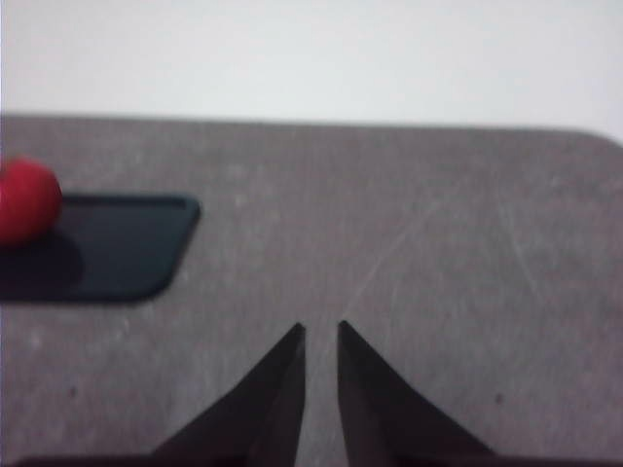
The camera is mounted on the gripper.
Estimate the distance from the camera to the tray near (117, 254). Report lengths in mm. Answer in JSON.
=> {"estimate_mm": 365}
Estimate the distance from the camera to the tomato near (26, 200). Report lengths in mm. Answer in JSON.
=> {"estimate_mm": 342}
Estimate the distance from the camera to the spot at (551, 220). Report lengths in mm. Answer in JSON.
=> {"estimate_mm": 459}
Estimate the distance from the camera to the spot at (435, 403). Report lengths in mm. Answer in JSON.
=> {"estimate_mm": 260}
